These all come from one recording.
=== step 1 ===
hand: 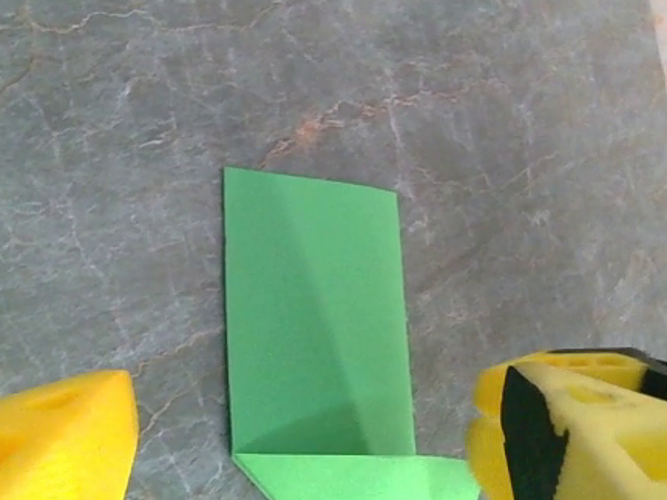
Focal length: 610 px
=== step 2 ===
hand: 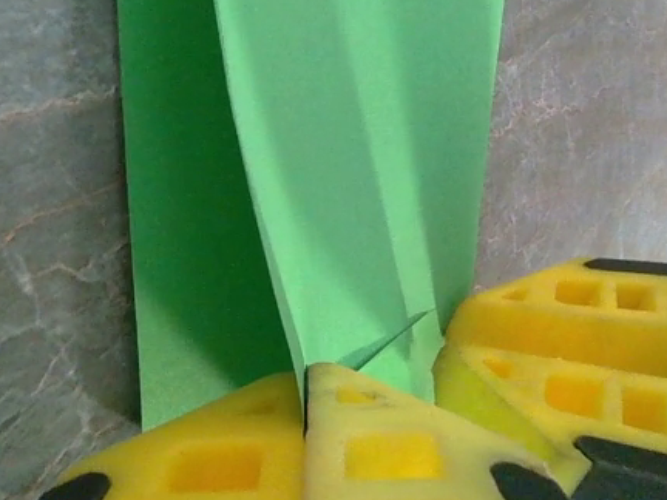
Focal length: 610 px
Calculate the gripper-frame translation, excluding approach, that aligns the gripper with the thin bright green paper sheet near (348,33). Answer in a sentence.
The alignment correction needed for the thin bright green paper sheet near (348,33) in the gripper's own frame is 0.5 cm right and 4.7 cm up.
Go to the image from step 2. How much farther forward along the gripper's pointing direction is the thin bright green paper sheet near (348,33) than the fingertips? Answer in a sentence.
Along the gripper's pointing direction, the thin bright green paper sheet near (348,33) lies ahead of the fingertips by 4.2 cm.
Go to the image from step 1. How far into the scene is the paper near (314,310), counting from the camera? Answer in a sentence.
Measured from the camera, the paper near (314,310) is 23.9 cm away.
